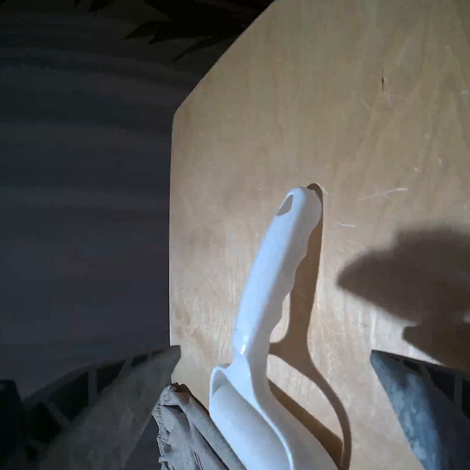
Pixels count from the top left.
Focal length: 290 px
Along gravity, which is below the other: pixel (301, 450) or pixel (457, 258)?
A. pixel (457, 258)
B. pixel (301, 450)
A. pixel (457, 258)
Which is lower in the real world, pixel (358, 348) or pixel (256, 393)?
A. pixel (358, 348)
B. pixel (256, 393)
A. pixel (358, 348)
